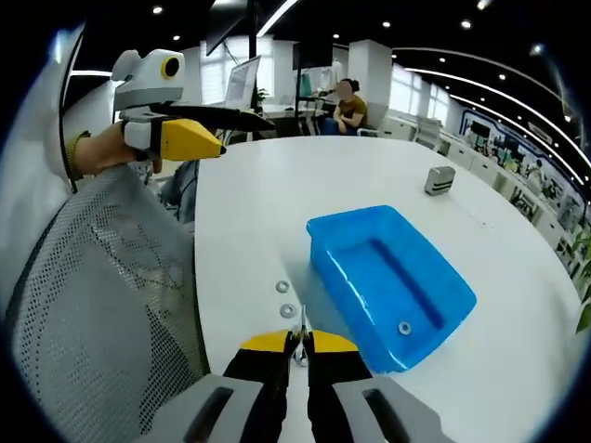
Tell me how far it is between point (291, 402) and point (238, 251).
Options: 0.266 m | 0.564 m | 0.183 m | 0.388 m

0.183 m

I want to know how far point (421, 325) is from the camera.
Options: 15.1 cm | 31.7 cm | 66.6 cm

15.1 cm

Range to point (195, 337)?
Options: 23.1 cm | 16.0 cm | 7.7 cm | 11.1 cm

16.0 cm

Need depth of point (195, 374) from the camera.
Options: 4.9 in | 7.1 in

4.9 in

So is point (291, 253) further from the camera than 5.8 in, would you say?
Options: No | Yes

Yes

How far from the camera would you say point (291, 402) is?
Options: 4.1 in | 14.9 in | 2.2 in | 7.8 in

4.1 in

